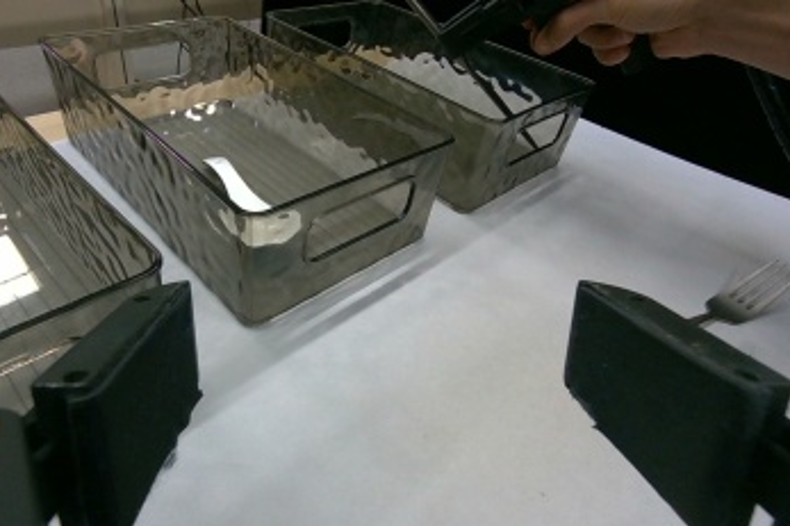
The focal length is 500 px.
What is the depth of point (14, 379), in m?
0.218
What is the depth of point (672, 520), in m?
0.215
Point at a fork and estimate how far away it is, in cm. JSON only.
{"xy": [754, 292], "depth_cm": 34.6}
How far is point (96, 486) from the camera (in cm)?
6.1
